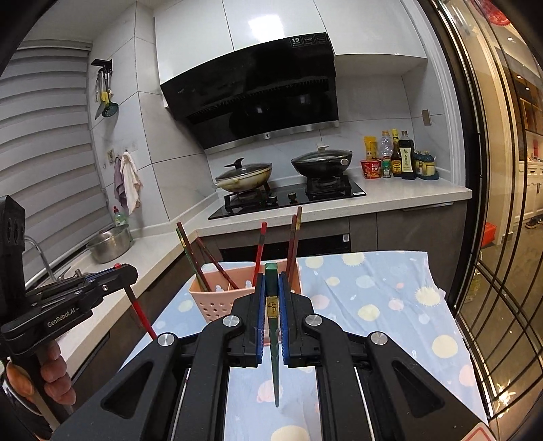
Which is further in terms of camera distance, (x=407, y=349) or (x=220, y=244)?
(x=220, y=244)

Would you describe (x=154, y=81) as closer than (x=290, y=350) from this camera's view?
No

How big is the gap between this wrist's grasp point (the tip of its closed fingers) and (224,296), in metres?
0.21

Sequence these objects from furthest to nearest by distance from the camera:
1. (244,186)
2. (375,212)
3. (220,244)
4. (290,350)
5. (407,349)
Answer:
(244,186) → (220,244) → (375,212) → (407,349) → (290,350)

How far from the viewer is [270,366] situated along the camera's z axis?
30.9 cm

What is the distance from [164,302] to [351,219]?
79.3cm

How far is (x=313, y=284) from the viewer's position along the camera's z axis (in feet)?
1.62

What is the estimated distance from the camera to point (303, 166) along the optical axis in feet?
3.20

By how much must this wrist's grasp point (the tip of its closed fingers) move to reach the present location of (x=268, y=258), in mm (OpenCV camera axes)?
(-21, 99, 812)

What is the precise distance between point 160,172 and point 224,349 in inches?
41.27

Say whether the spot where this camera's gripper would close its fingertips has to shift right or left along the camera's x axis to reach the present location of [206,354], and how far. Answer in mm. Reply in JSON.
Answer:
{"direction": "left", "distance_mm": 24}

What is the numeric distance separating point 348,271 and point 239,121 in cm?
106.1

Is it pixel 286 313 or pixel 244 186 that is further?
pixel 244 186

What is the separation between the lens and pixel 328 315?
0.39 metres

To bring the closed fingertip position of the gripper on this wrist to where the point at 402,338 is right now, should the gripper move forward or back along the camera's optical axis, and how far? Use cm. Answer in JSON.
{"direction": "forward", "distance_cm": 15.6}

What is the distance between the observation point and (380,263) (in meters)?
0.49

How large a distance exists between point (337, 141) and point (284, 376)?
1.28 metres

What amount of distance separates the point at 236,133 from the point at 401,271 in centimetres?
117.3

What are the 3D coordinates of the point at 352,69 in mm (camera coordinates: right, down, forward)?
(455, -910, 887)

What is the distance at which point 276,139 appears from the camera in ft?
4.17

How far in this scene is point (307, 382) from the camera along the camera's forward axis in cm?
26.5

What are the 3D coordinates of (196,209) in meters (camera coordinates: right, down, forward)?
(-0.451, -0.109, 1.188)

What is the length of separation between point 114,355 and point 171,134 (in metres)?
1.08

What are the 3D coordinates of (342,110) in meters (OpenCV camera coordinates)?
(0.437, -0.746, 1.128)

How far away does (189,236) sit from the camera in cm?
88.7

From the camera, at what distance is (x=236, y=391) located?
0.27 metres

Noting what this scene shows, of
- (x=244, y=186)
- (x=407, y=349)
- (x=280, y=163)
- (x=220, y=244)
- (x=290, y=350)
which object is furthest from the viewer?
(x=280, y=163)
